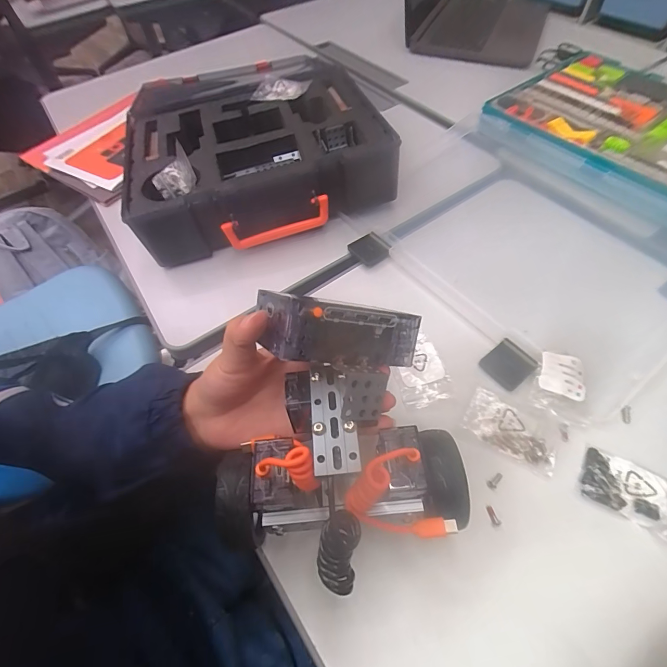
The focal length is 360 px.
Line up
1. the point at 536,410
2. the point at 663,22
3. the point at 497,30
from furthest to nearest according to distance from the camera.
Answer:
the point at 663,22
the point at 497,30
the point at 536,410

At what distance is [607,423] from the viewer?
0.984ft

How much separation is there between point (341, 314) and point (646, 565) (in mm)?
279

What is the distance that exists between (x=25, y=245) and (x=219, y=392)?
3.380ft

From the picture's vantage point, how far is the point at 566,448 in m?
0.29

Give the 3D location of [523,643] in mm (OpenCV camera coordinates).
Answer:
(123, 201, 233)

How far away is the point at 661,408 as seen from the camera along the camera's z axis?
11.84 inches

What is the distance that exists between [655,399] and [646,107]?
0.43m

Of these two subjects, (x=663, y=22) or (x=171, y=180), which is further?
(x=663, y=22)

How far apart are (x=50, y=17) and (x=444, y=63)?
3.110 ft

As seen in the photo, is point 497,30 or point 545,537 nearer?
point 545,537

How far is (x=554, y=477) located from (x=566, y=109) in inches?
19.50

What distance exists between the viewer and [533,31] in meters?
0.75

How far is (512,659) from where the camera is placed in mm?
229

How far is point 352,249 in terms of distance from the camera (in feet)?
1.36

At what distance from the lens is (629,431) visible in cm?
29.8

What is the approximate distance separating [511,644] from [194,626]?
0.879 feet

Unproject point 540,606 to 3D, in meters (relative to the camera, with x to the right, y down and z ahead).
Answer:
(0.140, 0.184, 0.243)

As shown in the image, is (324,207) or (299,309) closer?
(299,309)

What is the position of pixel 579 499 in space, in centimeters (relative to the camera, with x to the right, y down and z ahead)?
(18.8, 12.6, 27.4)

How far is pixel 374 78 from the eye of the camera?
1.970ft

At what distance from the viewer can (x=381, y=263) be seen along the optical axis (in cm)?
40.6

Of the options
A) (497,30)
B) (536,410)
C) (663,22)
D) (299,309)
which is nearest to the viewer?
(299,309)
